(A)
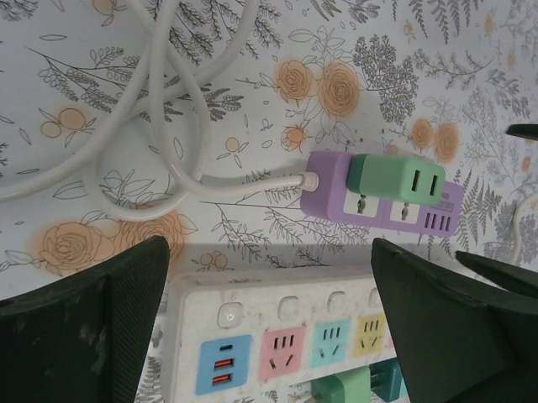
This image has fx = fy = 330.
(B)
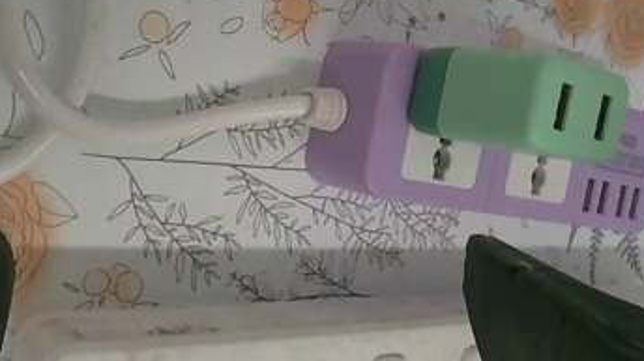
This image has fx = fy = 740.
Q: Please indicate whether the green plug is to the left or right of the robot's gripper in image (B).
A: right
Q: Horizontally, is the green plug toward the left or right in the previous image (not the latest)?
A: right
